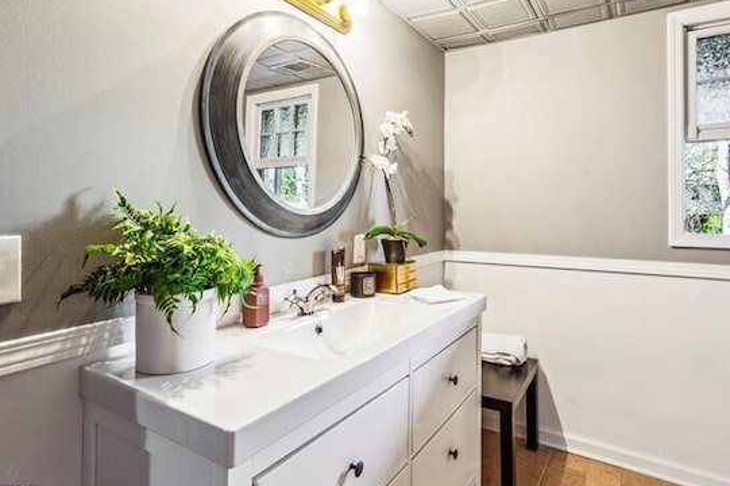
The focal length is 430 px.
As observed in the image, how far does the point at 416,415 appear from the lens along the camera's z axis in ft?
4.04

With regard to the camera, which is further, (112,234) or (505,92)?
(505,92)

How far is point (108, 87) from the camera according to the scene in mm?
1010

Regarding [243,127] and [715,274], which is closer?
[243,127]

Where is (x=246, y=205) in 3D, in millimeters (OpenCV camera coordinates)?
(-364, -117, 1333)

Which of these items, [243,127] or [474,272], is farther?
[474,272]

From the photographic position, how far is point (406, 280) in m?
1.82

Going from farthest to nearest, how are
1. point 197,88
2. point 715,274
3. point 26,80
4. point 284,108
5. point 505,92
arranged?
1. point 505,92
2. point 715,274
3. point 284,108
4. point 197,88
5. point 26,80

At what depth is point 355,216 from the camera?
5.95 ft

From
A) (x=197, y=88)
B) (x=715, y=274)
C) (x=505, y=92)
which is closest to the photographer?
(x=197, y=88)

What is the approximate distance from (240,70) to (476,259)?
1666mm

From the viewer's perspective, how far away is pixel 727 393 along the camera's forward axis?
1843mm

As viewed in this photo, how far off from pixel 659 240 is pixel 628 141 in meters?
0.51

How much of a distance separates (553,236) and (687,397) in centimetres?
94

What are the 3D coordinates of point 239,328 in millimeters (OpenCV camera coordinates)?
(-364, 248, 1277)

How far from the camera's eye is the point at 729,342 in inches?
71.9

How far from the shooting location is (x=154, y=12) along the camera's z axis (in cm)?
109

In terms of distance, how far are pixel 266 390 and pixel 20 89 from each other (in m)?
0.78

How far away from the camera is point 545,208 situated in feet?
7.32

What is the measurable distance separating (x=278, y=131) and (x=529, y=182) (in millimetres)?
1462

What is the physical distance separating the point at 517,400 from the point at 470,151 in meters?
1.36

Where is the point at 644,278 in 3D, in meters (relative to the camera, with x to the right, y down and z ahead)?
(1.35, 0.17, 1.99)

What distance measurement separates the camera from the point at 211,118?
122 cm
